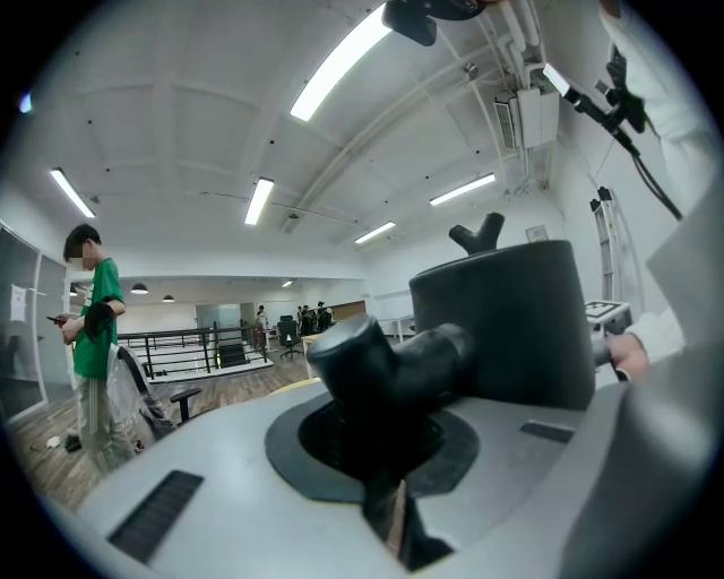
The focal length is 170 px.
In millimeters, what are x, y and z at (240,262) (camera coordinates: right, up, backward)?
(-3017, 677, -3621)

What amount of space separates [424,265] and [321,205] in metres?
3.191

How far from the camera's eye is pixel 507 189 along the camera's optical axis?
2598mm

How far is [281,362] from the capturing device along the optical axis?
398.4cm

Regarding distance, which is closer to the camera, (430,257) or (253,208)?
(253,208)

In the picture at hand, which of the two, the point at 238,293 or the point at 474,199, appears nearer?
the point at 474,199

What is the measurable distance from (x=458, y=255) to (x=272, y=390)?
16.267 ft

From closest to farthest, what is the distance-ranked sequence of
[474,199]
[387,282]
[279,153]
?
1. [279,153]
2. [474,199]
3. [387,282]

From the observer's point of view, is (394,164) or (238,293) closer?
(394,164)

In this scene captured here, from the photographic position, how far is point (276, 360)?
13.827ft

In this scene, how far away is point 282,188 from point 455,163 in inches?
137.94

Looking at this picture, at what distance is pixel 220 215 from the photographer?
3.163 metres

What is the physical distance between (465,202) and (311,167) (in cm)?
357.5

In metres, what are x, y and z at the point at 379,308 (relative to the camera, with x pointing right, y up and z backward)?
(0.560, -0.632, -6.045)

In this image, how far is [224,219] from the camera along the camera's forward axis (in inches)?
130.85

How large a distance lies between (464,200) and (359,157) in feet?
8.948

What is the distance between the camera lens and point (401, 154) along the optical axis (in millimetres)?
2509

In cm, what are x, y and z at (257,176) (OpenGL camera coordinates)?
(-205.4, 219.8, -262.1)

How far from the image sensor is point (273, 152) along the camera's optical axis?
2.211m

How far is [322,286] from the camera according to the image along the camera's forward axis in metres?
6.664

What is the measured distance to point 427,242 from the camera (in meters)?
4.636

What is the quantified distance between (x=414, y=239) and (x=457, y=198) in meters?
1.714

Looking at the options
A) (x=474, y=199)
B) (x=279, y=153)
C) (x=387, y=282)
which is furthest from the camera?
(x=387, y=282)
